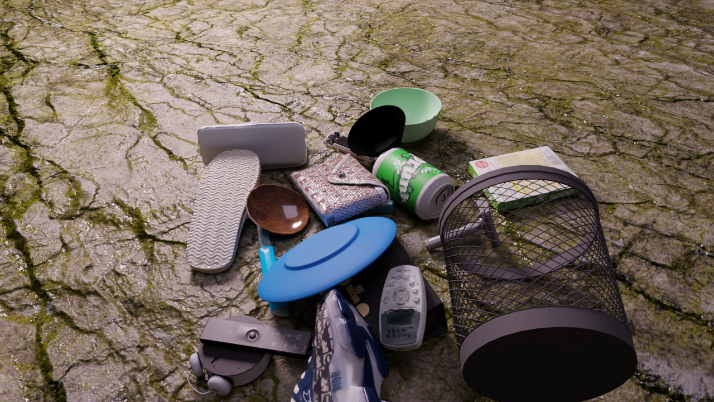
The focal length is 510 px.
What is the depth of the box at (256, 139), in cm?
103.8
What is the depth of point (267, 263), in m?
0.829
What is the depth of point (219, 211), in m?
0.888
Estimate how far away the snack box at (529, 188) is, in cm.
95.9
